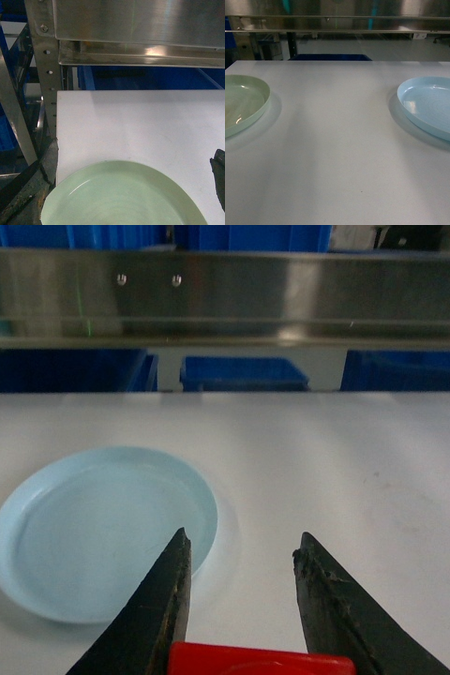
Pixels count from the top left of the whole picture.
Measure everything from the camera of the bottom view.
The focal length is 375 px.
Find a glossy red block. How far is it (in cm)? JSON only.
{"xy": [263, 659], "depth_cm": 6.3}
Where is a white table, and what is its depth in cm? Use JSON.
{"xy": [388, 470], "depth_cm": 41.4}
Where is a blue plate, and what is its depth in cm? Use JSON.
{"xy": [102, 530], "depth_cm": 32.1}
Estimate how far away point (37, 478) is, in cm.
34.8
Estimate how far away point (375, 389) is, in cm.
80.3
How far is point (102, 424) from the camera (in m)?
0.46
